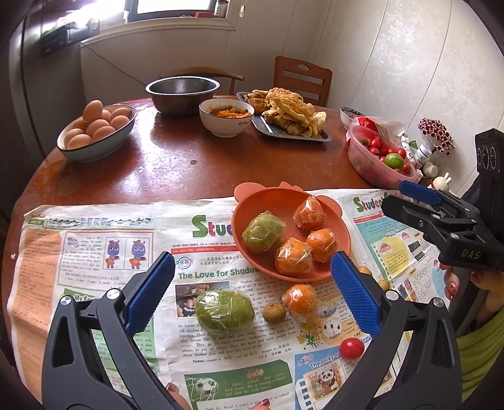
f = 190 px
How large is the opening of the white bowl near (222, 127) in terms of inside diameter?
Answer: 10.7 cm
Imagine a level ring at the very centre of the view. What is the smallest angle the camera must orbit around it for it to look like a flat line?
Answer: 48 deg
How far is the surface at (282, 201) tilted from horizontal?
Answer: 40 deg
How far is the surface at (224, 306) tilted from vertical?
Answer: 74 deg
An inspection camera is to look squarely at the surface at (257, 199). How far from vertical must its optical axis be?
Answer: 45 deg
